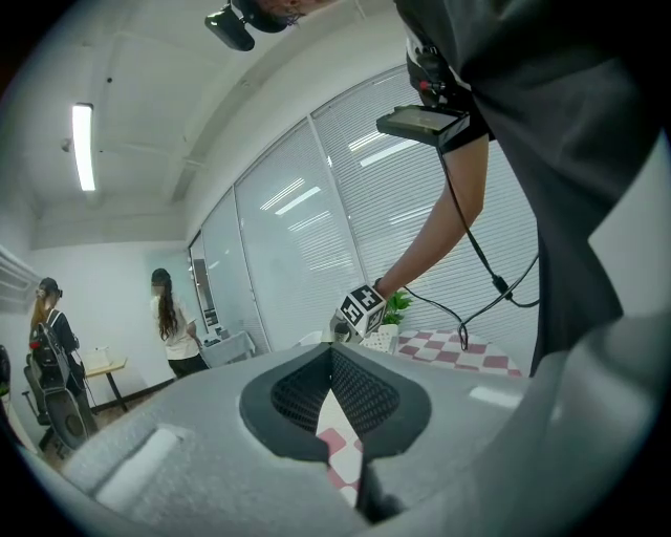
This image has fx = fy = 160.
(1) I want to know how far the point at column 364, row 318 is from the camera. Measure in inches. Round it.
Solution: approximately 11 in
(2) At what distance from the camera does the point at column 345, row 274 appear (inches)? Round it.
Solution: approximately 39 in
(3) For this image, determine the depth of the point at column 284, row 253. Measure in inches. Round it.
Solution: approximately 48 in
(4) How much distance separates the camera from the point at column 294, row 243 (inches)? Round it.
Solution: approximately 46 in
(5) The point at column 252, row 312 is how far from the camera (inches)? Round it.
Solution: approximately 60 in
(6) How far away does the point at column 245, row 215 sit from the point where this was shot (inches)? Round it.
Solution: approximately 56 in
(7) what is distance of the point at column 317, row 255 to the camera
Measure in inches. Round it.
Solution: approximately 43 in
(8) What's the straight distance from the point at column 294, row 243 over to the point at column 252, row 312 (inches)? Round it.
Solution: approximately 36 in
